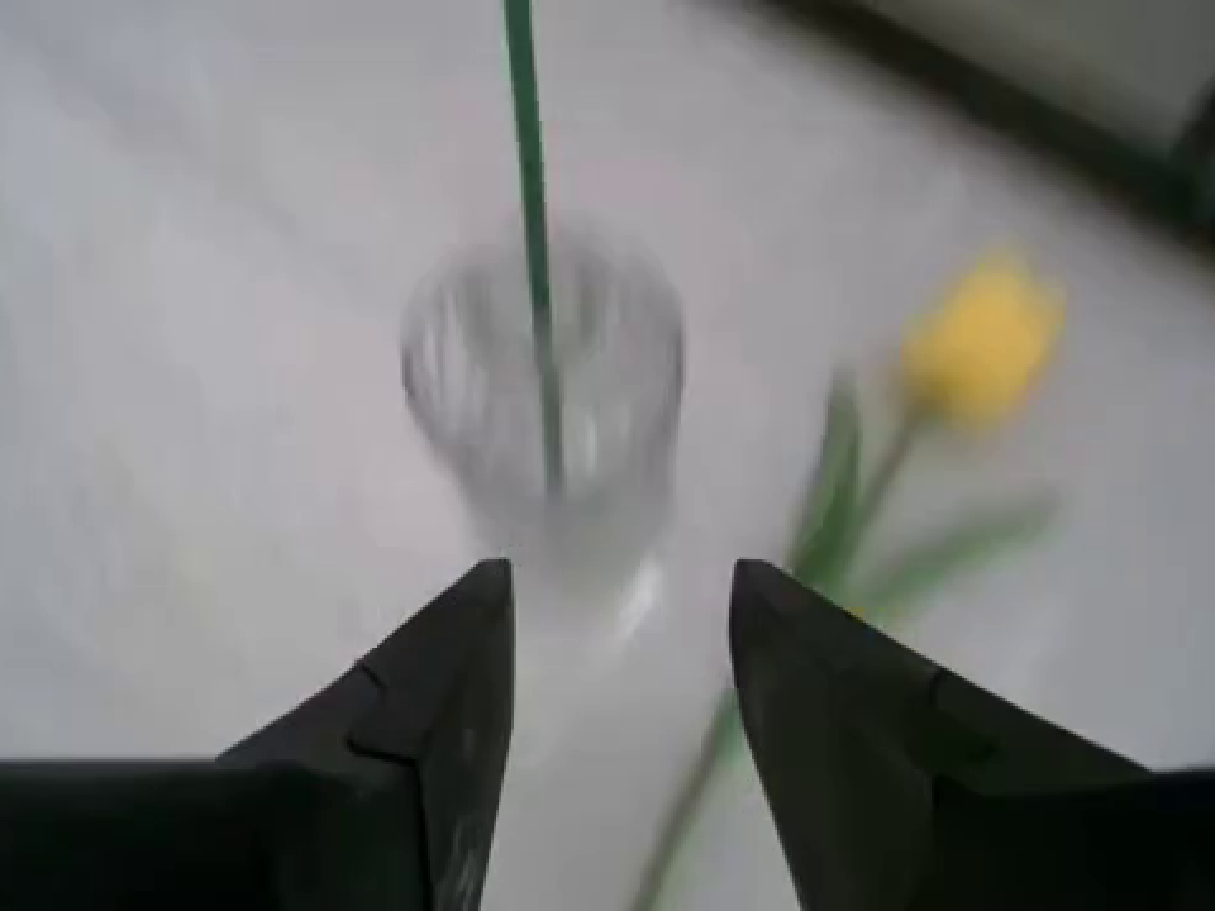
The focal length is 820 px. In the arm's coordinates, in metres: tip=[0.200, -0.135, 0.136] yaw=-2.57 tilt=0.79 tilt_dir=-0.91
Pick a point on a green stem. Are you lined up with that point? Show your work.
Green stem: at (722, 737)
Where the gripper would land if lowered vertically: (630, 723)
Gap right in the image ≈ 0.025 m
Gap up in the image ≈ -0.003 m
Image right, in the arm's axes = (cos(yaw), sin(yaw)) = (cos(-2.57), sin(-2.57)) = (-0.841, -0.541)
Image up, in the arm's axes = (-sin(yaw), cos(yaw)) = (0.541, -0.841)
Move = gap right · image right + gap up · image up = 0.025 · (-0.841, -0.541) + (-0.003) · (0.541, -0.841) = (-0.023, -0.011) m
New position = tip + move = (0.200, -0.135) + (-0.023, -0.011) = (0.177, -0.146) m
Length of the move = √((-0.023)² + (-0.011)²) = 0.025 m
Lined up (within 0.02 m)? 0.025 ≥ 0.02, so no
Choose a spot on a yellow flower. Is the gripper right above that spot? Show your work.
Yellow flower: at (980, 342)
Where the gripper would land if lowered vertically: (630, 723)
Gap right in the image ≈ 0.107 m
Gap up in the image ≈ 0.105 m
Image right, in the arm's axes = (cos(yaw), sin(yaw)) = (cos(-2.57), sin(-2.57)) = (-0.841, -0.541)
Image up, in the arm's axes = (-sin(yaw), cos(yaw)) = (0.541, -0.841)
Move = gap right · image right + gap up · image up = 0.107 · (-0.841, -0.541) + 0.105 · (0.541, -0.841) = (-0.033, -0.146) m
New position = tip + move = (0.200, -0.135) + (-0.033, -0.146) = (0.167, -0.281) m
Length of the move = √((-0.033)² + (-0.146)²) = 0.150 m
Lined up (within 0.02 m)? 0.150 ≥ 0.02, so no
